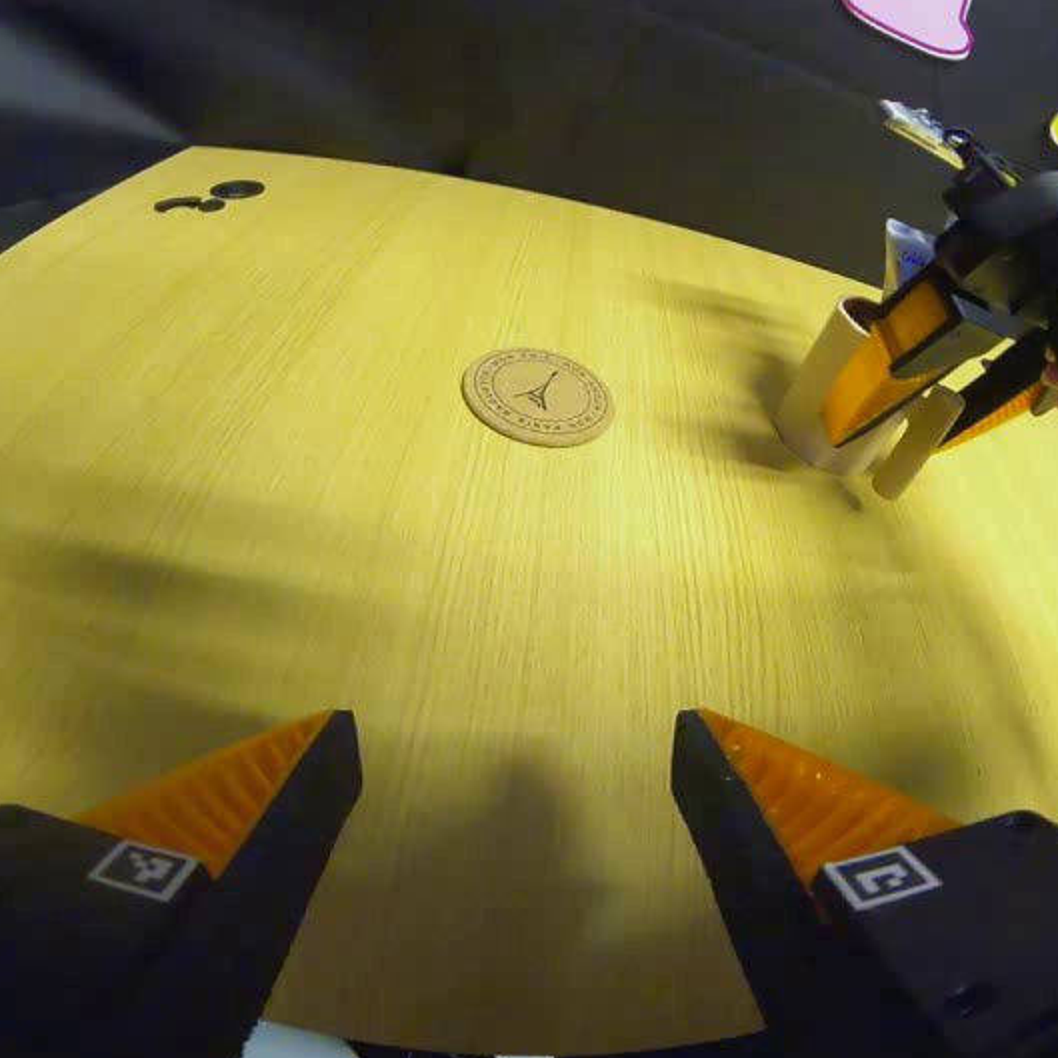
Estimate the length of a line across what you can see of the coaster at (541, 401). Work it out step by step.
Actual span: about 9.2 cm
Edge pixels: (465, 397), (611, 397)
Apparent span = 611 - 465 = 146 px
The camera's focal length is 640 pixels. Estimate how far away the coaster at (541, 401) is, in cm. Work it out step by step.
Depth = focal length * actual span / apparent span = 640 * 9.2 / 146 = 40.3 cm
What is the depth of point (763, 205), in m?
0.617
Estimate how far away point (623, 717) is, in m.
0.233
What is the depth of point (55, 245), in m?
0.413
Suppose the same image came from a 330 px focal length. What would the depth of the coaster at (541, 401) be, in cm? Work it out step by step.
Depth = focal length * actual span / apparent span = 330 * 9.2 / 146 = 20.8 cm
